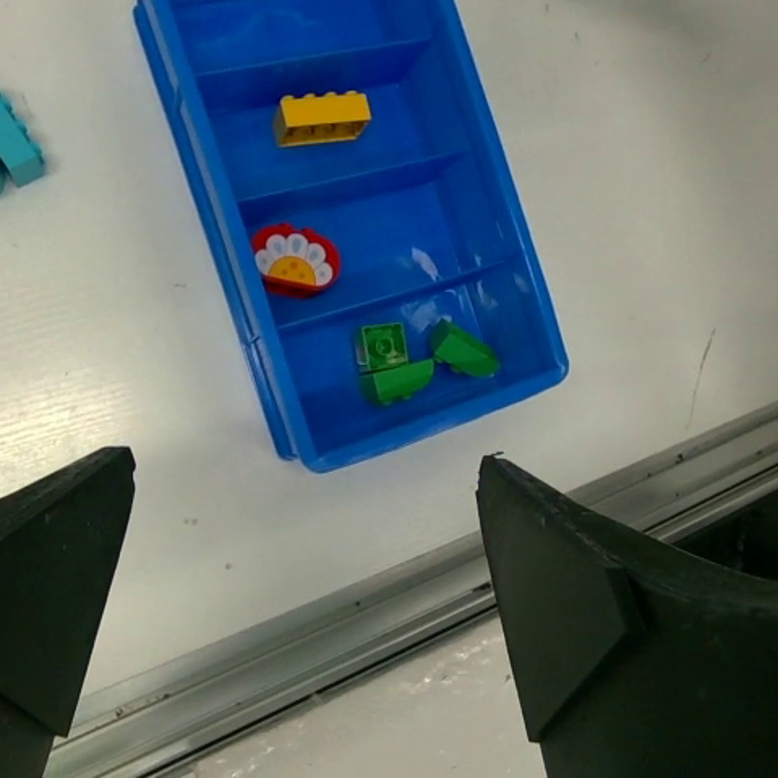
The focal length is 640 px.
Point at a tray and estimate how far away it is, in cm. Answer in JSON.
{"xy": [415, 201], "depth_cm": 49.1}
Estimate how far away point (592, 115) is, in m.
0.555
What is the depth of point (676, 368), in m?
0.563
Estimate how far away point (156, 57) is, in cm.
42.9
